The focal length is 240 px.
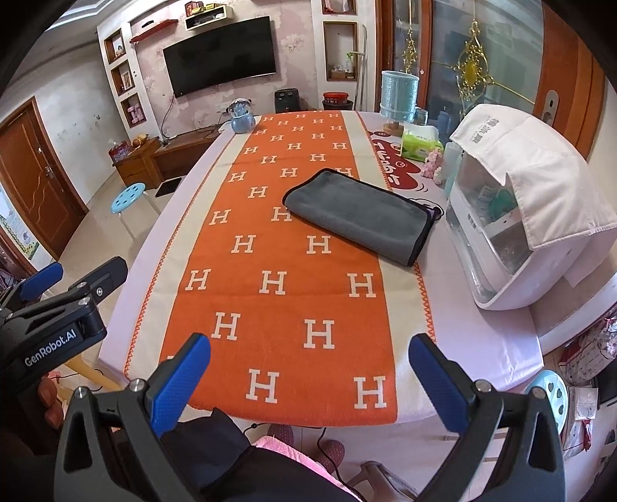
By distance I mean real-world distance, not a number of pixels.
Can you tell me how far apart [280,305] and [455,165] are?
0.515 metres

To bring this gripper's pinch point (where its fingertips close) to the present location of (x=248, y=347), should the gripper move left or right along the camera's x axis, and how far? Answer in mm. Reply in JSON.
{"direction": "left", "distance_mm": 94}

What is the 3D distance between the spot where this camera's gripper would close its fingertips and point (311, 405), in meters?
0.212

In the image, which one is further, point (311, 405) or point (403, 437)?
point (403, 437)

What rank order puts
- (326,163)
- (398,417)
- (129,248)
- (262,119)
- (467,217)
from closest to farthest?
1. (398,417)
2. (467,217)
3. (326,163)
4. (262,119)
5. (129,248)

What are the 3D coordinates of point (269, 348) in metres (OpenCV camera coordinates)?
(-0.059, 0.122, 0.332)

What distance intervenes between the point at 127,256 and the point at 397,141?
2053mm

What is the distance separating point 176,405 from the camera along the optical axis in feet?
0.241

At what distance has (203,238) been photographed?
0.483 m

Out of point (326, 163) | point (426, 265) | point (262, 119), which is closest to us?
point (426, 265)

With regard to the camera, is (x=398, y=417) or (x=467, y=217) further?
(x=467, y=217)

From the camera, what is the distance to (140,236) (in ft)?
5.483

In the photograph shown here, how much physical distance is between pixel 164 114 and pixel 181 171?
764mm

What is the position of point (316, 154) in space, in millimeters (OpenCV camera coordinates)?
(22, -341, 668)

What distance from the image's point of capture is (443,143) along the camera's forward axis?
0.704 metres

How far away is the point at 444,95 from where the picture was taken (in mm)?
600

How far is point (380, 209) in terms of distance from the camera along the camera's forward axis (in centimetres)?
48.3

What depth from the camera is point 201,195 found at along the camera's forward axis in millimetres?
586

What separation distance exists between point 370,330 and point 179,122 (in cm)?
284.1

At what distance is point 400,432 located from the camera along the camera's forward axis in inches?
31.45

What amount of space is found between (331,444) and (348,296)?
0.786 metres

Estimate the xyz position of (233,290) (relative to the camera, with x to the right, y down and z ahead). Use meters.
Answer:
(-0.133, 0.044, 0.397)

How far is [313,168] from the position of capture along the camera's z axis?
61.4 cm

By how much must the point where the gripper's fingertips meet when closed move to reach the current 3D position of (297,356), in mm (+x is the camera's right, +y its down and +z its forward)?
(-18, 94, 194)

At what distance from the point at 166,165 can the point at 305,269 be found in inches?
99.21

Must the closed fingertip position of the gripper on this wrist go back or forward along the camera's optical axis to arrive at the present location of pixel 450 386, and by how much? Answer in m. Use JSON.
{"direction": "back", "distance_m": 0.060}
